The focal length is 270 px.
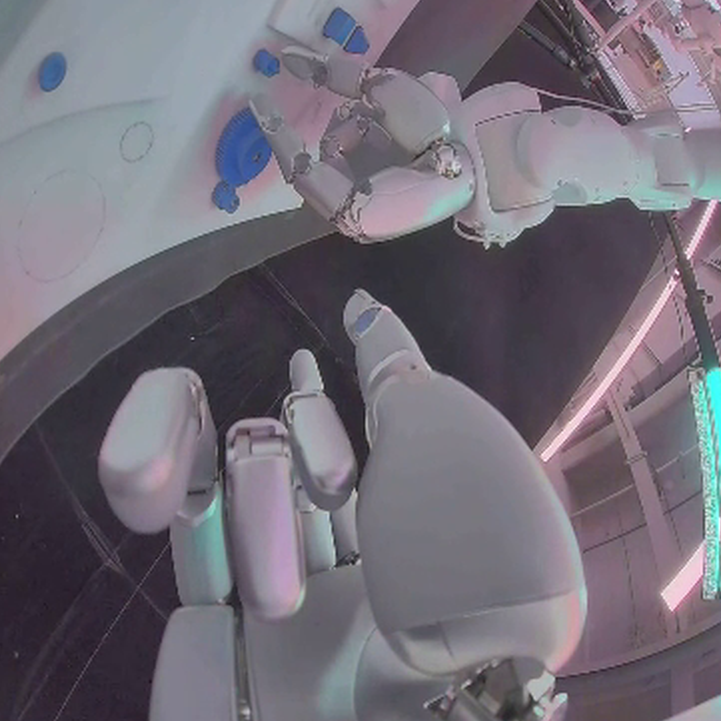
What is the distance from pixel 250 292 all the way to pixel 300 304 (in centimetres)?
16.0

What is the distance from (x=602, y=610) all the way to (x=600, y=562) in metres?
0.351

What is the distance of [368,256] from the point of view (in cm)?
79.7

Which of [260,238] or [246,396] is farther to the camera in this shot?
[246,396]

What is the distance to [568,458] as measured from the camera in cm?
224.5

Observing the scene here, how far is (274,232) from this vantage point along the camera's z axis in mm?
376

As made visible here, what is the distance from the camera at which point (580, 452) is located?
215.6 centimetres

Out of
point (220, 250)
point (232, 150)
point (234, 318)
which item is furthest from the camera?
point (234, 318)

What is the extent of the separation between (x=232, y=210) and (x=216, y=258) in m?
0.082

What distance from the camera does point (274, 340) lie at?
819 millimetres

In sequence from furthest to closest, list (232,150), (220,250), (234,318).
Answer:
(234,318)
(220,250)
(232,150)

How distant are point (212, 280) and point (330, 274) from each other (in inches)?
21.05

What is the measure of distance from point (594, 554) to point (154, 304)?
2922 mm

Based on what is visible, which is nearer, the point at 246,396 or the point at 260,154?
the point at 260,154

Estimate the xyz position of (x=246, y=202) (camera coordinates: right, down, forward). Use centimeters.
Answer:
(-12.7, -14.3, 27.5)

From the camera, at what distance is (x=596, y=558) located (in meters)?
1.497

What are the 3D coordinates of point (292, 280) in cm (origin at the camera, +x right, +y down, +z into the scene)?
(-21.3, -20.2, 83.0)

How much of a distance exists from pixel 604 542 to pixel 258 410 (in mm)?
2752

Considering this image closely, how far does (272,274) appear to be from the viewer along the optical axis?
0.830 meters

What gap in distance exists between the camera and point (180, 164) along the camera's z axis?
0.167m

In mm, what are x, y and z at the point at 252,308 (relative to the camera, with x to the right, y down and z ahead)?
(-324, -129, 784)

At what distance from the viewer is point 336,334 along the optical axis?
88.1cm
